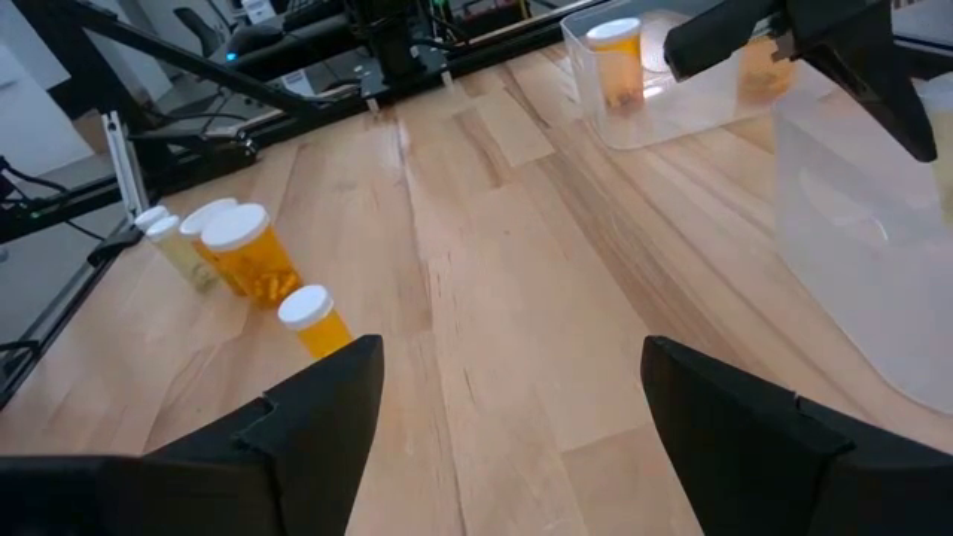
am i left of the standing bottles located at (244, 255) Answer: No.
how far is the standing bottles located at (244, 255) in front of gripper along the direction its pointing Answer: Around 21.7 centimetres.
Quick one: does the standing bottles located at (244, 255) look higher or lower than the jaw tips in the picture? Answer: Higher.
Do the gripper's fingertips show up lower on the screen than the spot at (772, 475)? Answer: No.
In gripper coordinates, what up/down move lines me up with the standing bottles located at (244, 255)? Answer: 5.1 centimetres down.
